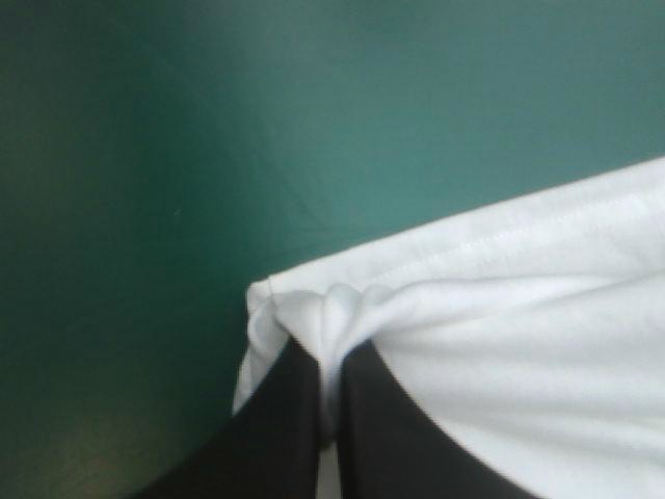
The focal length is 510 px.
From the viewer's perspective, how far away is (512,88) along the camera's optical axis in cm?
18.8

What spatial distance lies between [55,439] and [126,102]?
0.114m

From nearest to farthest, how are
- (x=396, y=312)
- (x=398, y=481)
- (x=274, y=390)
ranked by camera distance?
(x=398, y=481) < (x=274, y=390) < (x=396, y=312)

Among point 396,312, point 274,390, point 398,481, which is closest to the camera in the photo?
point 398,481

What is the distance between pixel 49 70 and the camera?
186 millimetres

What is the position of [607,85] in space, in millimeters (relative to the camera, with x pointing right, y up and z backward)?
(102, 50, -189)

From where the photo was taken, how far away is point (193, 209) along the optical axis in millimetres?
178

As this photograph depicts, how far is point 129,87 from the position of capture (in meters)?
0.186

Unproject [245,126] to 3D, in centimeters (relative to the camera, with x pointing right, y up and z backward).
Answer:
(-3.0, 3.5, -18.4)

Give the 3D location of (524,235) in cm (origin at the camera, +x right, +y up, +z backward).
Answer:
(6.3, -0.4, -16.6)

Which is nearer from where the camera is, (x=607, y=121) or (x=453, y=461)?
(x=453, y=461)

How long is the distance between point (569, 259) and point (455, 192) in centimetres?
4.2

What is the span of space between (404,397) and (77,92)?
16.2 centimetres

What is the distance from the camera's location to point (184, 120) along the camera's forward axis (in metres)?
0.184

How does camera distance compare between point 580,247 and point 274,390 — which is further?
point 580,247

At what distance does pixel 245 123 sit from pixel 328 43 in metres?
0.043

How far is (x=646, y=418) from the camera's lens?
151mm

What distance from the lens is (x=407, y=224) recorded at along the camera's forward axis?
0.586ft

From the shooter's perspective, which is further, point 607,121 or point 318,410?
point 607,121

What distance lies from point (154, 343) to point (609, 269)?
147mm

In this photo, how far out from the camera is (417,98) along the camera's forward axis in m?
0.187

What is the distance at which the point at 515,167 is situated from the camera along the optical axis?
0.183 meters

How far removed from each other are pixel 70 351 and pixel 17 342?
0.057 feet
